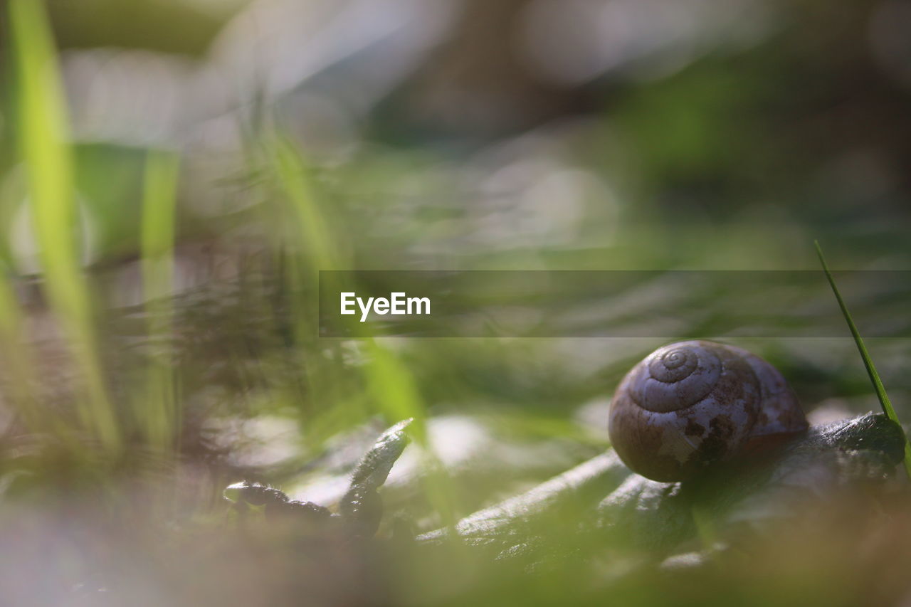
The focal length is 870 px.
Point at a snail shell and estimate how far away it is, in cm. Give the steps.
Location: (697, 408)
Edges: (608, 428), (790, 388)
Span in pixels = √((790 − 608)² + (428 − 388)²) = 186 px
Real span ≈ 2.0 cm
Depth = focal length × real span ÷ span in pixels = 870 × 2.0 ÷ 186 = 9.4 cm
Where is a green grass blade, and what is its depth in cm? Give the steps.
Location: (159, 297)
Edges: (159, 152), (159, 450)
Span in pixels = 450 − 152 = 298 px
Real span ≈ 4.1 cm
Depth = focal length × real span ÷ span in pixels = 870 × 4.1 ÷ 298 = 12.0 cm
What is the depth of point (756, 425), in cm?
9.2
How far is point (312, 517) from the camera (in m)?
0.08
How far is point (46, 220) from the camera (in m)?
0.11
